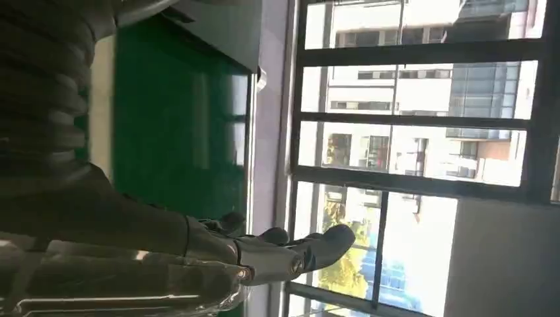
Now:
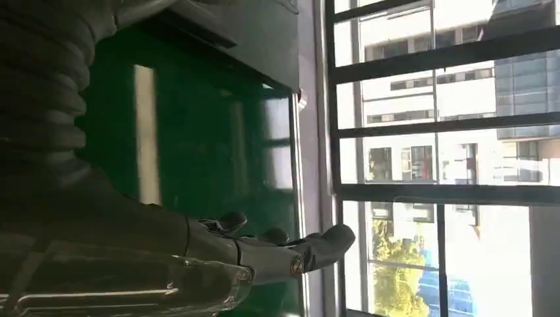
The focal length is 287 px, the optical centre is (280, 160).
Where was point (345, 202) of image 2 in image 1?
[300, 183]
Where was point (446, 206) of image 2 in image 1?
[392, 194]
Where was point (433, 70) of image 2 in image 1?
[396, 66]
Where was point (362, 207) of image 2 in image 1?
[317, 189]
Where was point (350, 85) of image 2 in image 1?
[318, 69]
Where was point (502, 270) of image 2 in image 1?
[433, 254]
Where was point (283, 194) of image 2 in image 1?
[238, 170]
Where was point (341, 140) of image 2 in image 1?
[302, 122]
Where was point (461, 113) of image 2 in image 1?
[418, 109]
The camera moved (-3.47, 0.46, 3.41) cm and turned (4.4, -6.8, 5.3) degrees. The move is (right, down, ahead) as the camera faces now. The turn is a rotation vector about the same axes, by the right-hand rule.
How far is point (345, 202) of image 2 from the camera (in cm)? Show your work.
Match in image 1: (300, 183)
Lens distortion: small
Corrected for the turn = (300, 183) rotated by (-4.4, 6.8, -5.3) degrees = (338, 202)
Disparity in x = 338 - 345 = -7 px, too small to triangulate
Estimated depth ~ 278.0 cm
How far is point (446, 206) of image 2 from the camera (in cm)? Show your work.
Match in image 1: (392, 194)
Lens distortion: small
Corrected for the turn = (392, 194) rotated by (-4.4, 6.8, -5.3) degrees = (439, 206)
Disparity in x = 439 - 446 = -7 px, too small to triangulate
Estimated depth ~ 231.8 cm
